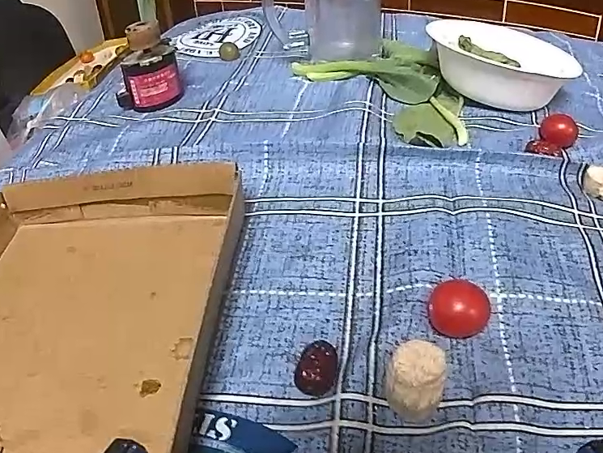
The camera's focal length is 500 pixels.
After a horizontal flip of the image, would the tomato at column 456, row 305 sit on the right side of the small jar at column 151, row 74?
no

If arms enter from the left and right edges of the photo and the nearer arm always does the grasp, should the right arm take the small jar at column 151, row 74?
no

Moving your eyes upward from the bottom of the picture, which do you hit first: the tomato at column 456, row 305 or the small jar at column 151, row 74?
the tomato

